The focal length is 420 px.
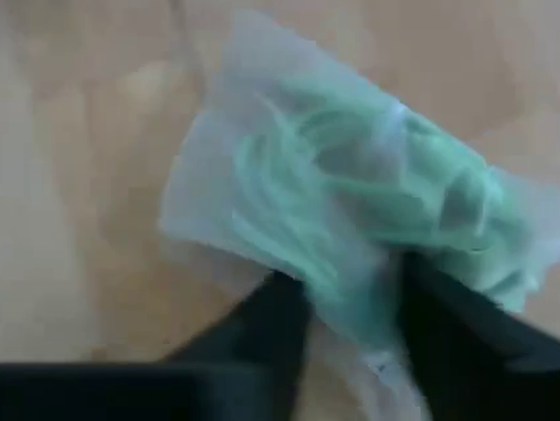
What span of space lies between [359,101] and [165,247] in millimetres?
50

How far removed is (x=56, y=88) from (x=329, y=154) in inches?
2.35

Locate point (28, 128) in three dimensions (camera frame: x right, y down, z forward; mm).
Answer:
(-53, -17, 94)

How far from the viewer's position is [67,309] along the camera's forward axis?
3.68 inches

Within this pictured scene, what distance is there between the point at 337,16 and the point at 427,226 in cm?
4.9

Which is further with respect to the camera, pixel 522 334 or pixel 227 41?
pixel 227 41

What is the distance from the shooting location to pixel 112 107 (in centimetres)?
9.0

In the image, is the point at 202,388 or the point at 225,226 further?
the point at 225,226

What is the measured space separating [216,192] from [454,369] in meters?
0.057

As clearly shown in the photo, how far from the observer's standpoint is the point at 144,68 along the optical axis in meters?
0.090

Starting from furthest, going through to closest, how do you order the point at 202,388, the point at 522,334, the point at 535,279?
the point at 535,279, the point at 522,334, the point at 202,388

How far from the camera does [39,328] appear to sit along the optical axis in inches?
3.70

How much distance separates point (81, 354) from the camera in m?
0.093

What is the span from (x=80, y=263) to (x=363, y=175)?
0.063m

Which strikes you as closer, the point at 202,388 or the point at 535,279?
the point at 202,388

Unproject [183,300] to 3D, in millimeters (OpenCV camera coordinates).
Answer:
(-19, 18, 89)

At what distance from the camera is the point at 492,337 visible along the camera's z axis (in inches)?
2.40

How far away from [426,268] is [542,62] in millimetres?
51

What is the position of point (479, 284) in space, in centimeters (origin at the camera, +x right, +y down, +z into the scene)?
(4.2, 1.6, 8.5)

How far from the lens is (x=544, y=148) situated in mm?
86

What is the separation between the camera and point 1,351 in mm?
95

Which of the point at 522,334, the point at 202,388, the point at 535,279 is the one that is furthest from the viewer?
the point at 535,279

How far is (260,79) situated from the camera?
0.090 meters
